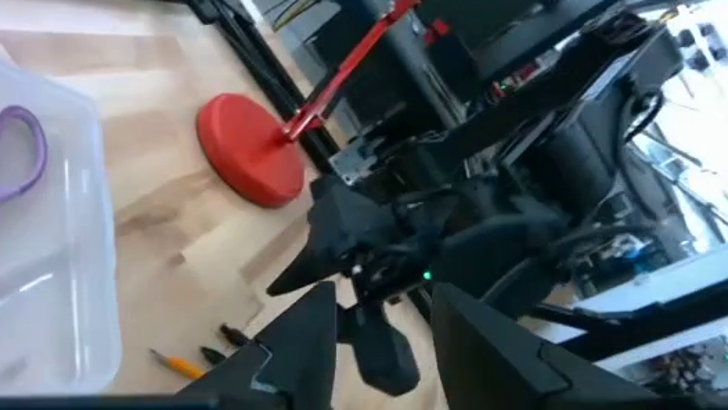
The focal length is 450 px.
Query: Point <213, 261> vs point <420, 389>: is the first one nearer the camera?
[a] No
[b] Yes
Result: [b]
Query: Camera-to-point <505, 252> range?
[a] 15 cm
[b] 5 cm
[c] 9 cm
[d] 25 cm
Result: [d]
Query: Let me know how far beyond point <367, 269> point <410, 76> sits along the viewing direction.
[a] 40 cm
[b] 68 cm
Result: [b]
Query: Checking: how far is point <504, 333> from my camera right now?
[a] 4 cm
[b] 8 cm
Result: [b]
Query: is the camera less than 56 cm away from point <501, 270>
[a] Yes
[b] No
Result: [a]
